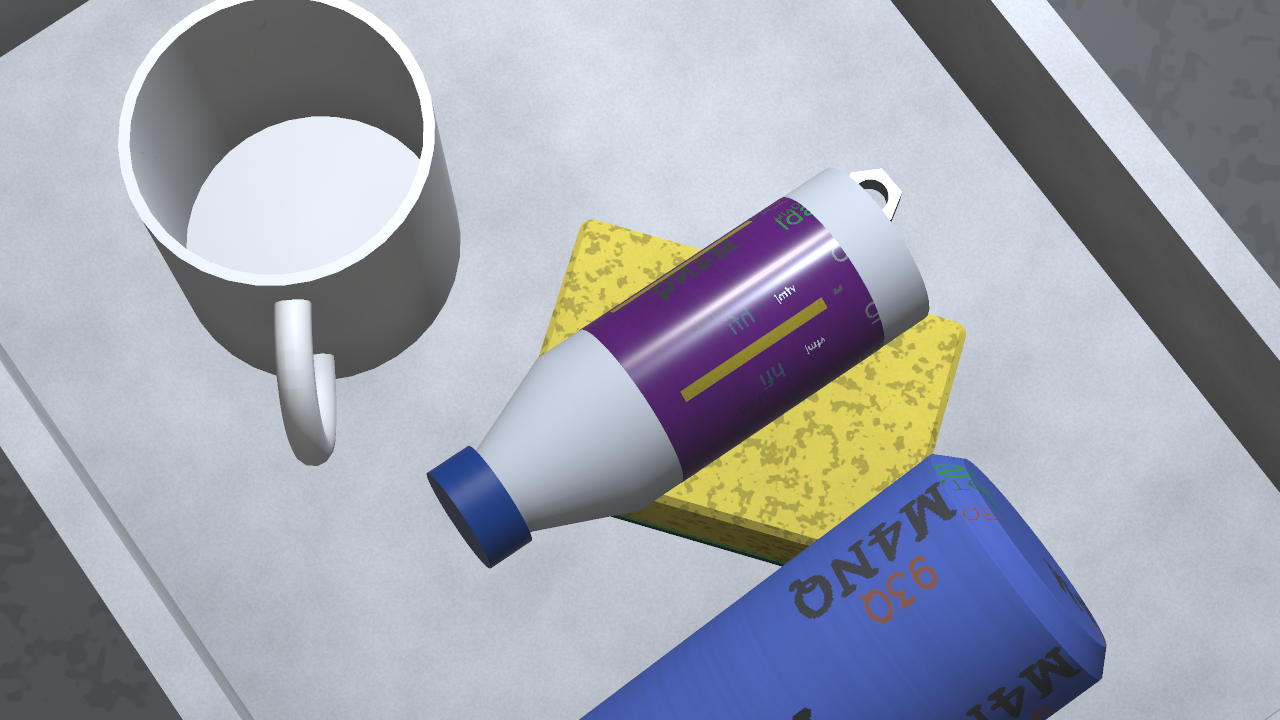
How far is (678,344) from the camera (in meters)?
0.730

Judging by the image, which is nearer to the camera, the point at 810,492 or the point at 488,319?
the point at 810,492

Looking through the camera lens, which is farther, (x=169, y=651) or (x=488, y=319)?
(x=488, y=319)

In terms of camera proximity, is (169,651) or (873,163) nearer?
(169,651)

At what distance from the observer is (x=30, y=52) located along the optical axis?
2.794 feet

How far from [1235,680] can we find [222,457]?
29.5 cm

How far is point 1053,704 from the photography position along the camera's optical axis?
2.343 feet

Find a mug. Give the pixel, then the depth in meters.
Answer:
(293, 189), 0.835 meters

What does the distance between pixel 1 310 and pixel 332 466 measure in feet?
0.358

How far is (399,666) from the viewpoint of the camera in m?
0.801

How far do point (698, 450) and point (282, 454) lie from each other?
143 mm

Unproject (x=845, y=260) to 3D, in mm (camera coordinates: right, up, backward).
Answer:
(54, 26, -739)

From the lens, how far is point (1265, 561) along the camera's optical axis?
80.6 cm

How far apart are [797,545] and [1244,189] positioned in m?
0.182

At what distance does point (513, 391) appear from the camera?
0.822 metres

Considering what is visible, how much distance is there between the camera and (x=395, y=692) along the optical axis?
0.799 m

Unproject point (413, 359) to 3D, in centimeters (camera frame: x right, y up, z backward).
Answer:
(-6.6, 0.0, -82.5)

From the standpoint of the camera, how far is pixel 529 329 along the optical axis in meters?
0.827
